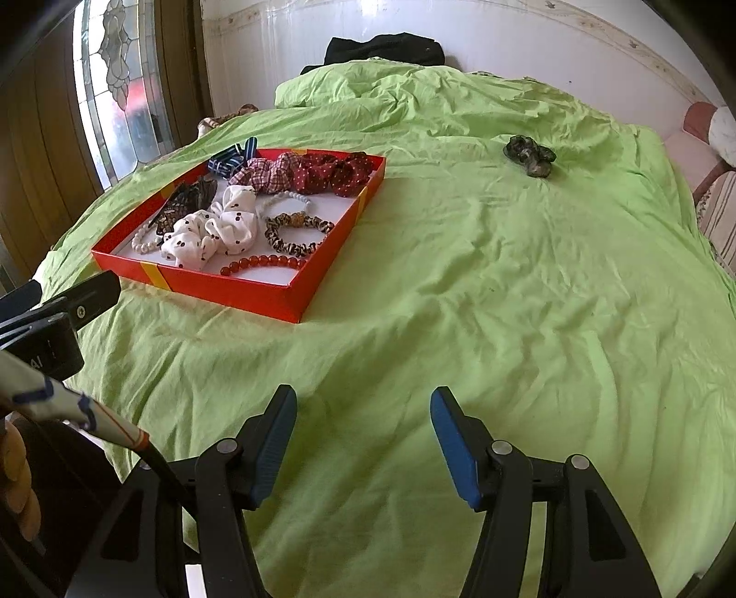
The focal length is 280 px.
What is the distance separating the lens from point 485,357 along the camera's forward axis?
0.151m

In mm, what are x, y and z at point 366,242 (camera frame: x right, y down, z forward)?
(3, -63, 231)

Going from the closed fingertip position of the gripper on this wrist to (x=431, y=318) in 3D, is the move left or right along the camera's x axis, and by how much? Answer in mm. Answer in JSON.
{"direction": "right", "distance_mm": 40}

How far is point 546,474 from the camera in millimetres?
64

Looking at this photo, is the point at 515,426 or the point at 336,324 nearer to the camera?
the point at 515,426

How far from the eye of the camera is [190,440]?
0.379 ft

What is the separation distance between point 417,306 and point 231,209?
16.7 centimetres

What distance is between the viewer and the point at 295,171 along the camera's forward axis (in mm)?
276

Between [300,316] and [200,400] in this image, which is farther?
[300,316]

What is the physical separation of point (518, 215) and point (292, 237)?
0.248m

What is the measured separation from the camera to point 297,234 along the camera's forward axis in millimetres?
227

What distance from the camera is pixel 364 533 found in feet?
0.315

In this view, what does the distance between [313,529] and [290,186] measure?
0.307m

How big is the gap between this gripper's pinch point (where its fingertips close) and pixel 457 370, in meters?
0.053

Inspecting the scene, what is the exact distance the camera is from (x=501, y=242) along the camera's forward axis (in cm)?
23.8

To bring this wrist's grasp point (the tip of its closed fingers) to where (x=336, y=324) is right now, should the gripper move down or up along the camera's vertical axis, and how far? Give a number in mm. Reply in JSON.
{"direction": "up", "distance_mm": 33}

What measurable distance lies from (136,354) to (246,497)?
0.152 m

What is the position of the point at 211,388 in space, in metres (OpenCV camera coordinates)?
(-0.081, 0.038, 0.133)

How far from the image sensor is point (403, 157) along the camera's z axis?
0.385 meters

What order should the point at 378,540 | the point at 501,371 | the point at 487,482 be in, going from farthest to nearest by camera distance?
the point at 501,371
the point at 378,540
the point at 487,482

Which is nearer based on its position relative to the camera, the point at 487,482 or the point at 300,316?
the point at 487,482

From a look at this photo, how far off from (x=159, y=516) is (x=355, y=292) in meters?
0.168

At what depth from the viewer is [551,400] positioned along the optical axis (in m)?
0.130

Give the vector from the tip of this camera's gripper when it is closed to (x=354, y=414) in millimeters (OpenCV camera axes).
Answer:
(-5, 11, 3)

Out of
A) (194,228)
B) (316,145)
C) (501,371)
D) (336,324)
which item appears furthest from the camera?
(316,145)

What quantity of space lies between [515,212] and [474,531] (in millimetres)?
315

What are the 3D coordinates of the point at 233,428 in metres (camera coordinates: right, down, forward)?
(-0.063, 0.054, 0.120)
